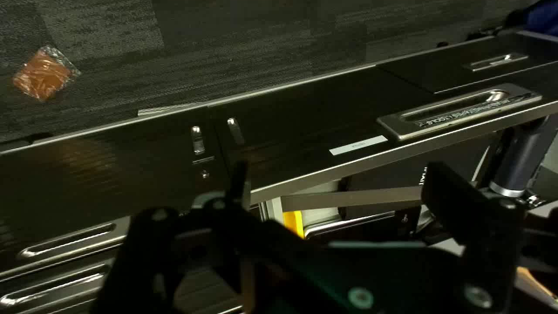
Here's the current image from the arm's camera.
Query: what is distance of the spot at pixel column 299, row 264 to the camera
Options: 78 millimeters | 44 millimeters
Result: 78 millimeters
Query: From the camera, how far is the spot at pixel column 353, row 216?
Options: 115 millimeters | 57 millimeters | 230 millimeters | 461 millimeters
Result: 461 millimeters
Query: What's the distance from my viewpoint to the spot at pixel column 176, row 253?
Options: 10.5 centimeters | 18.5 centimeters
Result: 10.5 centimeters
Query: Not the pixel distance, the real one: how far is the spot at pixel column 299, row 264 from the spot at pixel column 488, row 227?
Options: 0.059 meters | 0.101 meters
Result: 0.059 meters
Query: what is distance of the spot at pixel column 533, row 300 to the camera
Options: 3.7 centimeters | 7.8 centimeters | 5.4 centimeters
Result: 7.8 centimeters
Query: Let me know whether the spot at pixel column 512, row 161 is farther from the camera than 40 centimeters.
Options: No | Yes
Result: Yes
